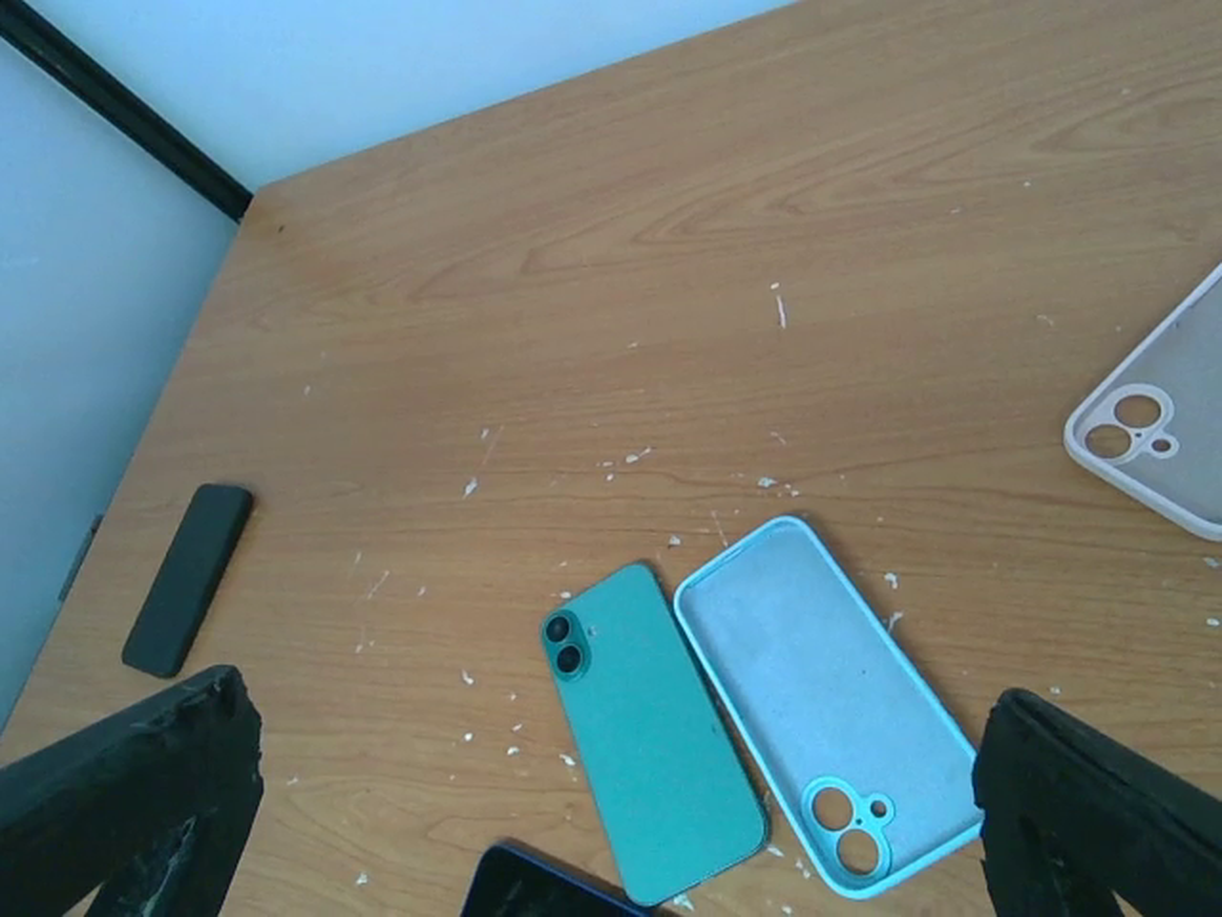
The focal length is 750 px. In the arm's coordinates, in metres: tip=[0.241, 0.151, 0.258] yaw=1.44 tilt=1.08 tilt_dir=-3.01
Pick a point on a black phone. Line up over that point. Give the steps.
Black phone: pixel (516, 883)
Spot straight below the gripper: (912, 832)
Gap right in the picture ≈ -0.178 m
Gap up in the picture ≈ -0.015 m
Picture right, in the arm's axes = (cos(yaw), sin(yaw)) = (cos(1.44), sin(1.44)) = (0.130, 0.991)
Picture up, in the arm's axes = (-sin(yaw), cos(yaw)) = (-0.991, 0.130)
Move = gap right · picture right + gap up · picture up = -0.178 · (0.130, 0.991) + (-0.015) · (-0.991, 0.130) = (-0.008, -0.178) m
Goal = tip + move = (0.241, 0.151) + (-0.008, -0.178) = (0.233, -0.027) m
Length of the move = √((-0.008)² + (-0.178)²) = 0.178 m
Lined up to begin with (within 0.02 m)? 0.178 ≥ 0.02, so no
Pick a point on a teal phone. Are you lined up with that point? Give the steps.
Teal phone: pixel (680, 812)
Spot straight below the gripper: (912, 832)
Gap right in the picture ≈ -0.094 m
Gap up in the picture ≈ 0.011 m
Picture right, in the arm's axes = (cos(yaw), sin(yaw)) = (cos(1.44), sin(1.44)) = (0.130, 0.991)
Picture up, in the arm's axes = (-sin(yaw), cos(yaw)) = (-0.991, 0.130)
Move = gap right · picture right + gap up · picture up = -0.094 · (0.130, 0.991) + 0.011 · (-0.991, 0.130) = (-0.023, -0.092) m
Goal = tip + move = (0.241, 0.151) + (-0.023, -0.092) = (0.218, 0.059) m
Length of the move = √((-0.023)² + (-0.092)²) = 0.095 m
Lined up (within 0.02 m)? 0.095 ≥ 0.02, so no
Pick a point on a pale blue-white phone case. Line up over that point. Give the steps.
Pale blue-white phone case: pixel (837, 717)
Spot straight below the gripper: (912, 832)
Gap right in the picture ≈ -0.022 m
Gap up in the picture ≈ 0.046 m
Picture right, in the arm's axes = (cos(yaw), sin(yaw)) = (cos(1.44), sin(1.44)) = (0.130, 0.991)
Picture up, in the arm's axes = (-sin(yaw), cos(yaw)) = (-0.991, 0.130)
Move = gap right · picture right + gap up · picture up = -0.022 · (0.130, 0.991) + 0.046 · (-0.991, 0.130) = (-0.048, -0.016) m
Goal = tip + move = (0.241, 0.151) + (-0.048, -0.016) = (0.193, 0.135) m
Length of the move = √((-0.048)² + (-0.016)²) = 0.051 m
Lined up to begin with (within 0.02 m)? 0.051 ≥ 0.02, so no
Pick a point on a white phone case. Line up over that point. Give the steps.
White phone case: pixel (1169, 459)
Spot straight below the gripper: (912, 832)
Gap right in the picture ≈ 0.126 m
Gap up in the picture ≈ 0.131 m
Picture right, in the arm's axes = (cos(yaw), sin(yaw)) = (cos(1.44), sin(1.44)) = (0.130, 0.991)
Picture up, in the arm's axes = (-sin(yaw), cos(yaw)) = (-0.991, 0.130)
Move = gap right · picture right + gap up · picture up = 0.126 · (0.130, 0.991) + 0.131 · (-0.991, 0.130) = (-0.113, 0.142) m
Goal = tip + move = (0.241, 0.151) + (-0.113, 0.142) = (0.128, 0.293) m
Length of the move = √((-0.113)² + 0.142²) = 0.181 m
Lined up to begin with (within 0.02 m)? 0.181 ≥ 0.02, so no
